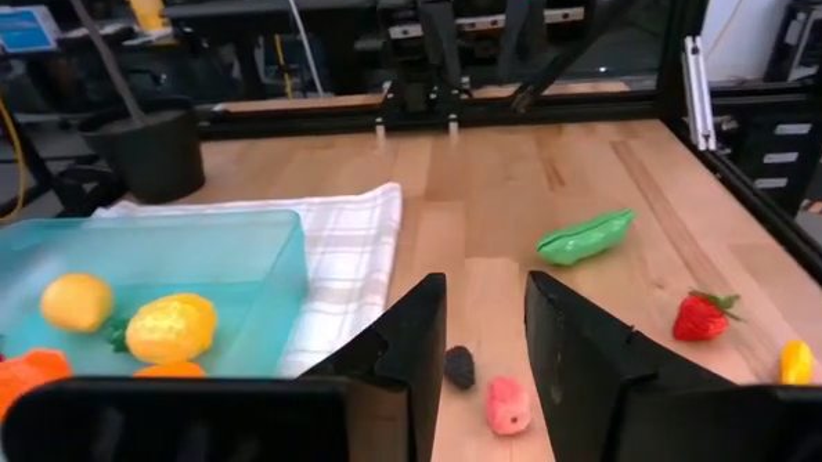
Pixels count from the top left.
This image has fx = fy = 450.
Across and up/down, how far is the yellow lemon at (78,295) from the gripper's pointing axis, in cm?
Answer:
Left 28.8 cm / down 11.3 cm
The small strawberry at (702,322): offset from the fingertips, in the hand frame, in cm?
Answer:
Right 16.1 cm / down 11.3 cm / forward 16.1 cm
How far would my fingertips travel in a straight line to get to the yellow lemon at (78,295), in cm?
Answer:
Approximately 36.6 cm
